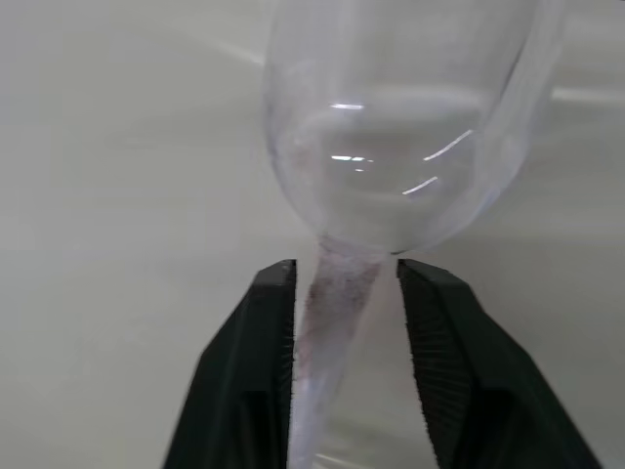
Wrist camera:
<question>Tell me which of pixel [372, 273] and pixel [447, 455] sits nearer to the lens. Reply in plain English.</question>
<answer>Pretty sure it's pixel [447, 455].</answer>
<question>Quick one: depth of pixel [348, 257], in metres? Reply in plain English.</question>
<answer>Roughly 0.105 metres.</answer>
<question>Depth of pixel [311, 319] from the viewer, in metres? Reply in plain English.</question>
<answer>It's 0.098 metres away.</answer>
